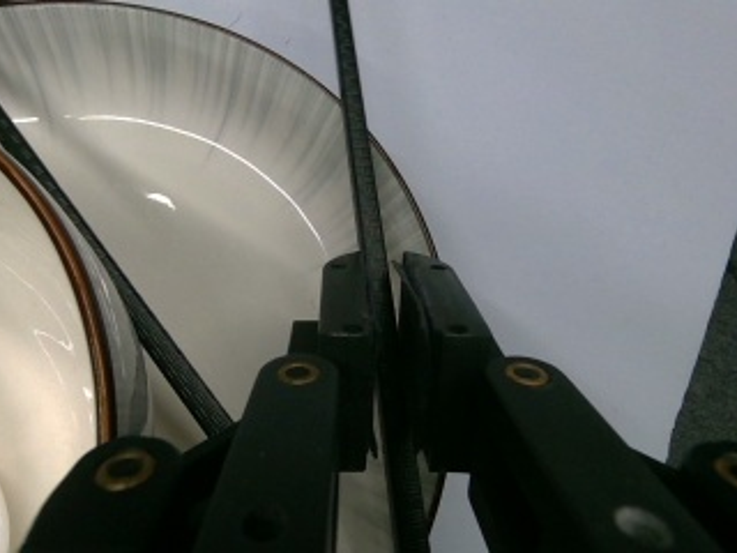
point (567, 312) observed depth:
15 cm.
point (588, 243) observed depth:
16 cm.
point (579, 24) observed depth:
18 cm.
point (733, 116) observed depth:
18 cm.
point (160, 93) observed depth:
13 cm.
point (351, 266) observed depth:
10 cm.
